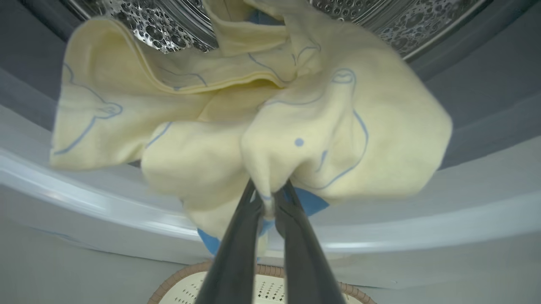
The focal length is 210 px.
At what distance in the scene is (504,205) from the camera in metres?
0.14

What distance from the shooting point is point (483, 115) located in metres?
0.10

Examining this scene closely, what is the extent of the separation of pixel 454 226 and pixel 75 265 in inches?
21.23

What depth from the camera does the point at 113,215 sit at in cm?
18.4

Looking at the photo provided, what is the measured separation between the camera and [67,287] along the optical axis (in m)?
0.32

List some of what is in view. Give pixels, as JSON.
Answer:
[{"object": "clothes", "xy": [271, 127]}]

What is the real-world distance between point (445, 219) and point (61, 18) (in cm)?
32.3

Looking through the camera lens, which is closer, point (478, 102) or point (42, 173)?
point (478, 102)

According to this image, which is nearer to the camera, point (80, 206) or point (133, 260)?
point (80, 206)

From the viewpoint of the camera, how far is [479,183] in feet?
0.45

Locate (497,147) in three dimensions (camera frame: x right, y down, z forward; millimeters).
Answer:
(124, 1, 109)

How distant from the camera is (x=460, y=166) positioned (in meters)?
0.13

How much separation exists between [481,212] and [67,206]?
0.33 meters

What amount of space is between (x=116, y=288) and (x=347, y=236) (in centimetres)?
39.6

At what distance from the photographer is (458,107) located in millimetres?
111

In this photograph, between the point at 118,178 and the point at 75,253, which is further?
the point at 75,253

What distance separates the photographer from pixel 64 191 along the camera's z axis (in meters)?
0.17

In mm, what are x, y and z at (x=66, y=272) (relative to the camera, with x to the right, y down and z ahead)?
(-352, 219, 335)
